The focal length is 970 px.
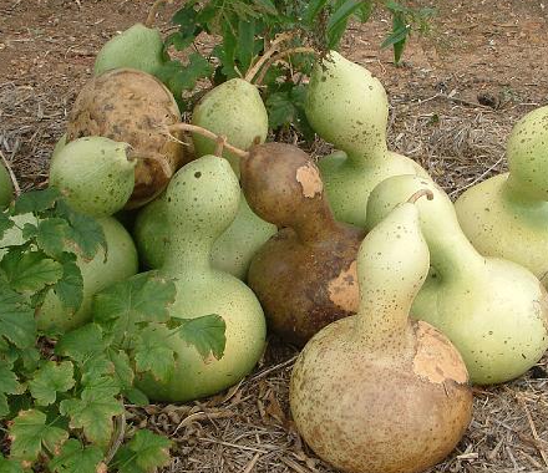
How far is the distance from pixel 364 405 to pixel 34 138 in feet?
6.19

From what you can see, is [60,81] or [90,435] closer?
[90,435]

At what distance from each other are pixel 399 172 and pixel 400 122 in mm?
978

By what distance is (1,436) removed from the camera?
2418 millimetres

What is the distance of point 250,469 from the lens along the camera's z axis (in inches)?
95.4

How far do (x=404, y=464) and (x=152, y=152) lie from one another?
1.00 meters

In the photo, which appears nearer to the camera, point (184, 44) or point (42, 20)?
point (184, 44)

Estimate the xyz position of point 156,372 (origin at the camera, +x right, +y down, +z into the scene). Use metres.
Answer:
(-0.26, 0.30, 2.15)

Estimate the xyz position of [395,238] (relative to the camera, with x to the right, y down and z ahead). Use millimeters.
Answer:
(284, 4, 2266)

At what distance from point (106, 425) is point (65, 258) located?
0.38 meters

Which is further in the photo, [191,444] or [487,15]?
[487,15]

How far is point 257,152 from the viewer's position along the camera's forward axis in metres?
2.56

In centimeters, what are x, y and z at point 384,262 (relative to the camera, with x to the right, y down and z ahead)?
(26, 6, 226)

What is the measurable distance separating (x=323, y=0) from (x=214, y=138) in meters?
0.48

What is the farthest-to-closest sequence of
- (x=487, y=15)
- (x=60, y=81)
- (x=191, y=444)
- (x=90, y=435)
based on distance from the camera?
1. (x=487, y=15)
2. (x=60, y=81)
3. (x=191, y=444)
4. (x=90, y=435)

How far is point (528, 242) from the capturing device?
2.90m

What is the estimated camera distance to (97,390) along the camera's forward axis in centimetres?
203

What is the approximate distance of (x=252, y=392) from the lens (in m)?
2.69

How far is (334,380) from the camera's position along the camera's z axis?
92.5 inches

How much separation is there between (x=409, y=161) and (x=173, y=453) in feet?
3.98

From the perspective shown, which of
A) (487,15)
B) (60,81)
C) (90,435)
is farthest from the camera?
(487,15)

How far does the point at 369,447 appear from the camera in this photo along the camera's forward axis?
7.53 feet

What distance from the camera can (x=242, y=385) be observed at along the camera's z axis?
270 cm
